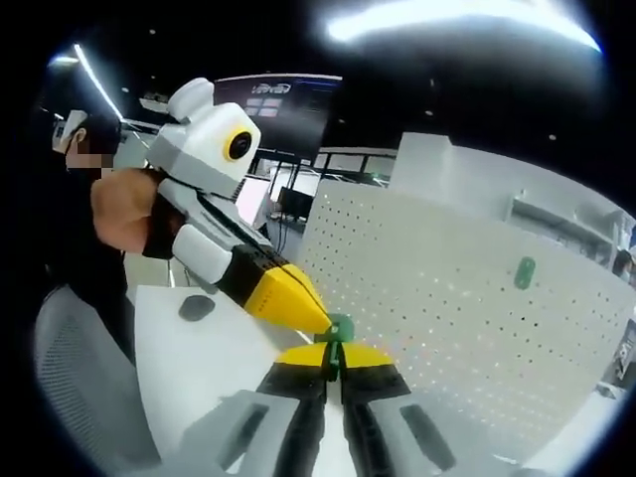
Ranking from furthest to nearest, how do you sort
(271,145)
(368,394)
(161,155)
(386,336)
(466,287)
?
(271,145)
(386,336)
(466,287)
(161,155)
(368,394)

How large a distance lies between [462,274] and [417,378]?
0.186 meters

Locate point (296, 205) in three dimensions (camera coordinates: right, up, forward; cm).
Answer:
(-43.9, 51.7, 275.9)

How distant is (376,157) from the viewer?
12.511 ft

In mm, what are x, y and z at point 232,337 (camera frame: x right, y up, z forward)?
(-206, -198, 378)

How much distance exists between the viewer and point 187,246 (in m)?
0.088

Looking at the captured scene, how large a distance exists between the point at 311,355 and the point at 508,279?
0.920ft

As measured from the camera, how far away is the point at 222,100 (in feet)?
2.060

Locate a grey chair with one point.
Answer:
(79, 378)

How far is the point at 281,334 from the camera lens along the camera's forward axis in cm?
45.2

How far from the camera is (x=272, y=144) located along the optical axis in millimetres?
606

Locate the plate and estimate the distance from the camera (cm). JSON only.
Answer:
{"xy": [447, 298], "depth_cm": 26.8}

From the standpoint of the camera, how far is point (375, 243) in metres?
0.365

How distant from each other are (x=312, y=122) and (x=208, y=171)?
565mm

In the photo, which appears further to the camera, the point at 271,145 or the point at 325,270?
the point at 271,145

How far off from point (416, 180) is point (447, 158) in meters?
0.561

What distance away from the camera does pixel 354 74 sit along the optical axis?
6.543 ft

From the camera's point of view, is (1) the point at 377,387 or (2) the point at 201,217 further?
(2) the point at 201,217

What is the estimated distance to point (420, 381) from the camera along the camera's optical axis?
271mm
